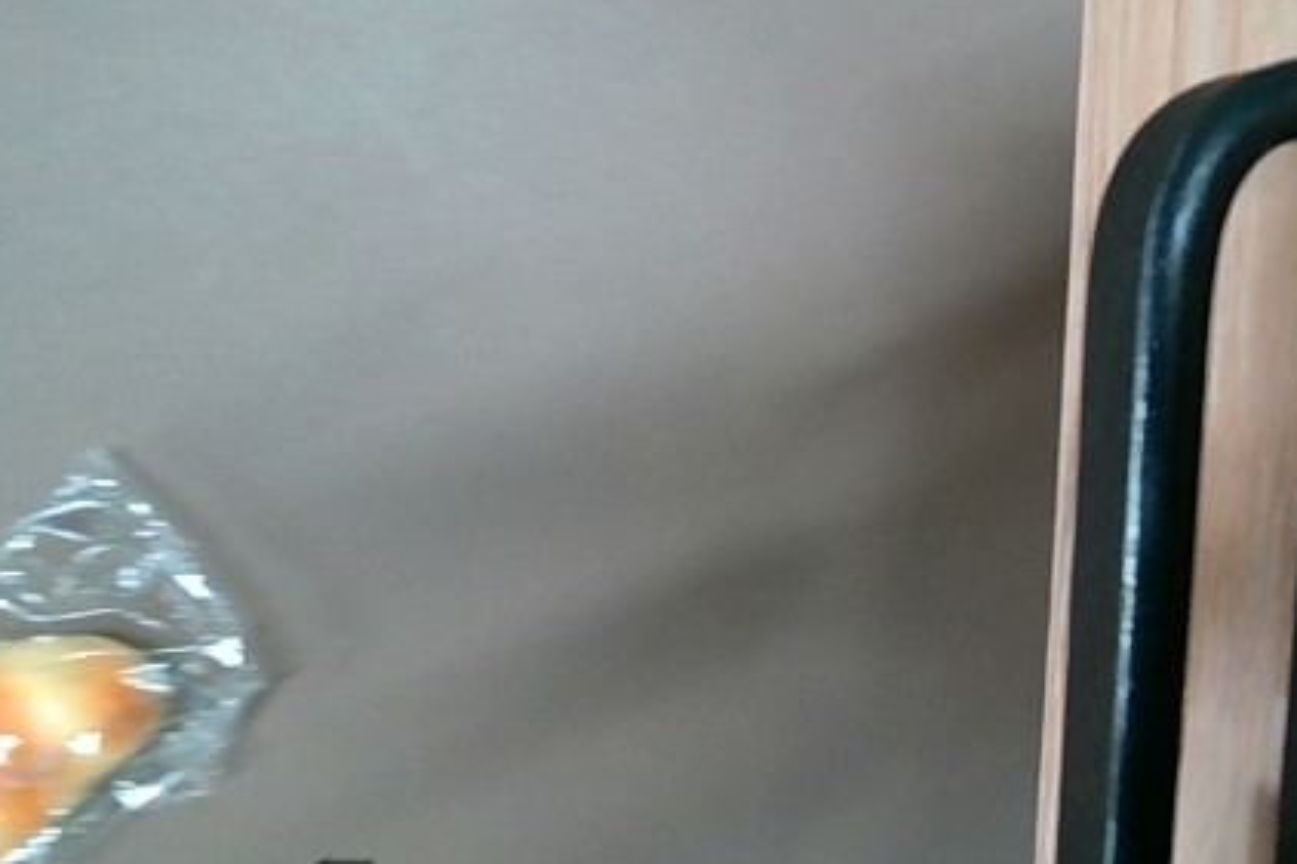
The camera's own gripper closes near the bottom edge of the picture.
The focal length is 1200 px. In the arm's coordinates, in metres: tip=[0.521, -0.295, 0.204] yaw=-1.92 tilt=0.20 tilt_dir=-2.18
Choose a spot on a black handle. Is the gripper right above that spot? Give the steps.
Black handle: pixel (1138, 613)
Going straight down, the gripper lands at: (635, 482)
Gap right in the picture: about 0.027 m
Gap up in the picture: about 0.051 m (measured parallel to the ground, though from here the point appears below the landing spot)
Picture right, in the arm's axes = (cos(yaw), sin(yaw)) = (cos(-1.92), sin(-1.92)) = (-0.342, -0.940)
Picture up, in the arm's axes = (-sin(yaw), cos(yaw)) = (0.940, -0.342)
Move = gap right * picture right + gap up * picture up = 0.027 * (-0.342, -0.940) + 0.051 * (0.940, -0.342) = (0.039, -0.043) m
Target = tip + move = (0.521, -0.295) + (0.039, -0.043) = (0.560, -0.338) m
Length of the move = sqrt(0.039^2 + (-0.043)^2) = 0.058 m
Lined up (within 0.02 m)? 0.058 >= 0.02, so no
